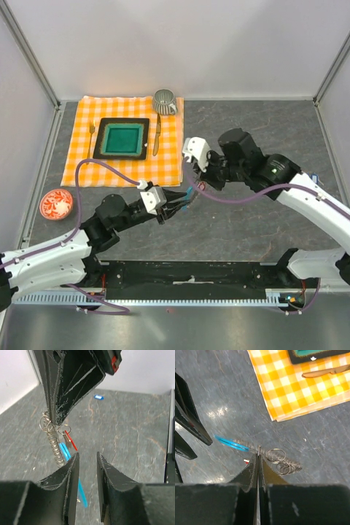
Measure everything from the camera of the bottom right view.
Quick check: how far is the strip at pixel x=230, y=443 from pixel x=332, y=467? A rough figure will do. 31 cm
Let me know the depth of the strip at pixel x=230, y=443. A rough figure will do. 38 cm
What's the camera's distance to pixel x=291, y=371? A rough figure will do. 42 cm
